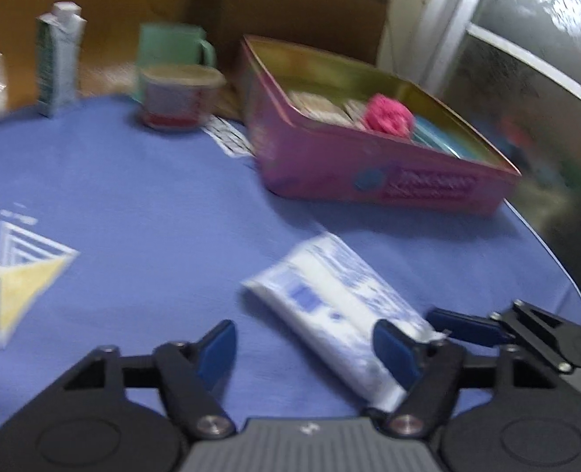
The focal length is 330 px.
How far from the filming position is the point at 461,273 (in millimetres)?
256

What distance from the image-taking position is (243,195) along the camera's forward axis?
247mm

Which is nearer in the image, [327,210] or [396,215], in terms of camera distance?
[327,210]

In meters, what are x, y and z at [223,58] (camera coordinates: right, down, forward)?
(-0.102, -0.264, 0.432)

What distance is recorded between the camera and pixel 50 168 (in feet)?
0.702

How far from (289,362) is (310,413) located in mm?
29

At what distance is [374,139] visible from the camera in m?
0.234

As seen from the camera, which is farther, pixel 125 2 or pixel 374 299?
pixel 125 2

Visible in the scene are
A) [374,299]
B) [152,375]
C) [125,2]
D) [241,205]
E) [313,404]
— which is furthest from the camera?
[125,2]

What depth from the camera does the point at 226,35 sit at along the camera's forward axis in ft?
1.345

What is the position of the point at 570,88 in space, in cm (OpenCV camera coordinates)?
(48.9, -27.4, 37.9)

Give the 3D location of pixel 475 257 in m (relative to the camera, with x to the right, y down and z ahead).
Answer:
(0.178, 0.019, 0.282)

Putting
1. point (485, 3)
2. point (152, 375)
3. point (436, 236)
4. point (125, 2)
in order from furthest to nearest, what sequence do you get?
point (485, 3), point (125, 2), point (436, 236), point (152, 375)

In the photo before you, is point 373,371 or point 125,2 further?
point 125,2

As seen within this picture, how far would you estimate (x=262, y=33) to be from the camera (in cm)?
43.3

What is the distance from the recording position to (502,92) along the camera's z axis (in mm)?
505

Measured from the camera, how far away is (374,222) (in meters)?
0.268

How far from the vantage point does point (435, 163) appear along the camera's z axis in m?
0.264

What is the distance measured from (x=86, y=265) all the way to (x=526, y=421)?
20.5cm

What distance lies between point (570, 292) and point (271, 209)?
38.8 centimetres

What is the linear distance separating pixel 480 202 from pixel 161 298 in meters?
0.335

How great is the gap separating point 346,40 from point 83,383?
60.5 centimetres

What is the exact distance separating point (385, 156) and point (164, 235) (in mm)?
174
